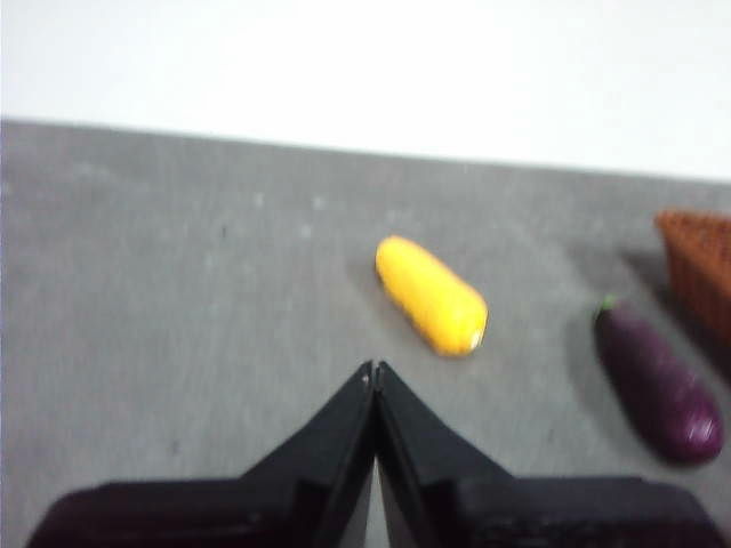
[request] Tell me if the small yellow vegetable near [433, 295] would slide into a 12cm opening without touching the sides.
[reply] yes
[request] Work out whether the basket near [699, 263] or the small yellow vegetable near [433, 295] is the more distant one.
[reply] the basket
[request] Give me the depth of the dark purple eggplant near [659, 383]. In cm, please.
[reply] around 32.7cm
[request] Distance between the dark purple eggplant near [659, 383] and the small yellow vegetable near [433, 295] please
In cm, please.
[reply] around 15.4cm
